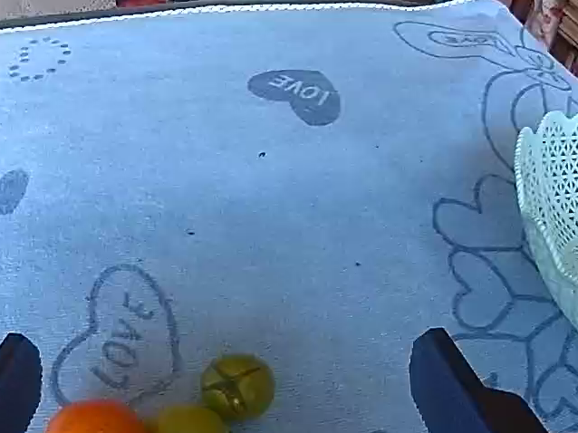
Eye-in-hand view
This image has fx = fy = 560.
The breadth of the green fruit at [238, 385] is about 1.1 in.
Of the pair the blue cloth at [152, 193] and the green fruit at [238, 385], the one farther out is the blue cloth.
